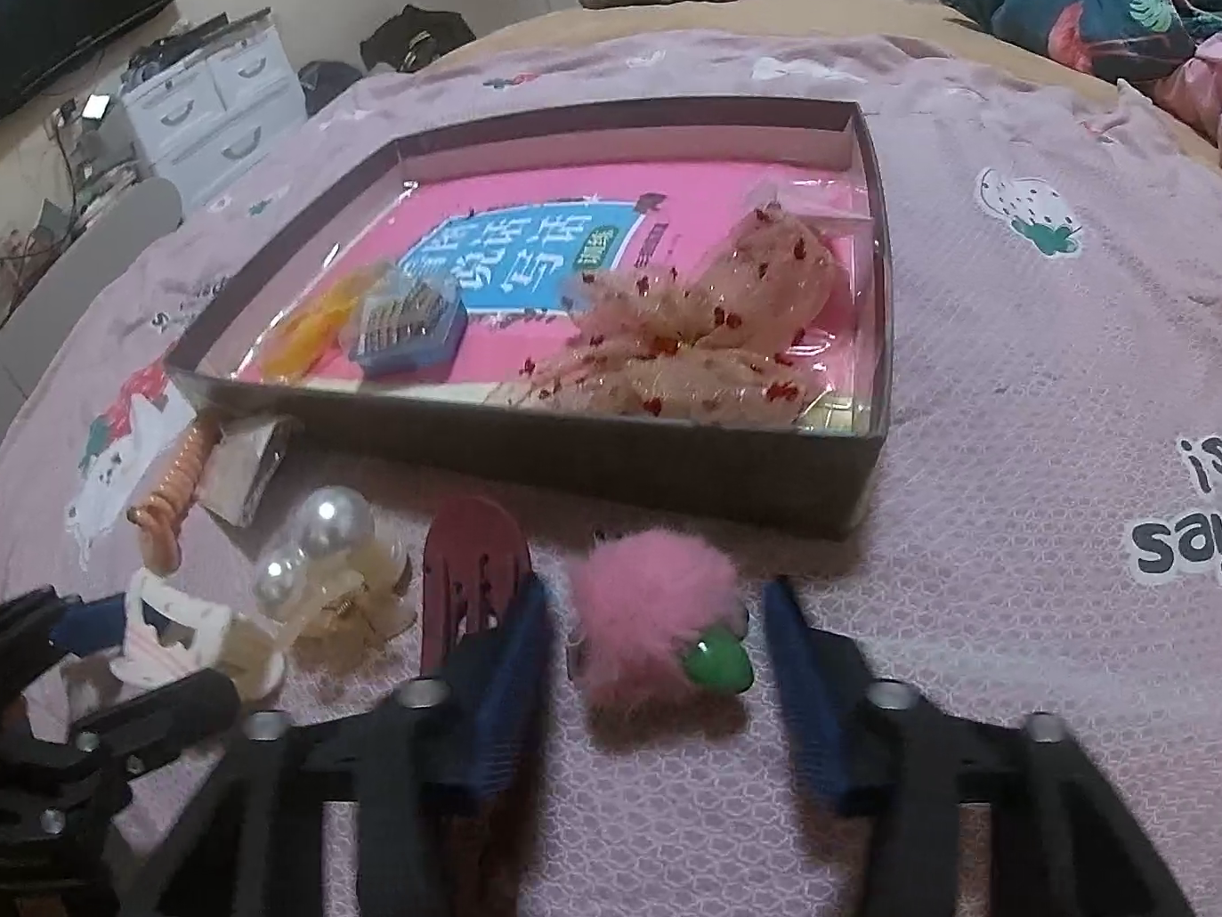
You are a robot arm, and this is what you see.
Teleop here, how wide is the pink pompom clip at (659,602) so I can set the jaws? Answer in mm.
32 millimeters

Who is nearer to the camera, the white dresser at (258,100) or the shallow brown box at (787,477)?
the shallow brown box

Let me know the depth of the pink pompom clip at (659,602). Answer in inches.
3.8 inches

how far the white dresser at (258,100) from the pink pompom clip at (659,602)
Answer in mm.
1758 millimeters

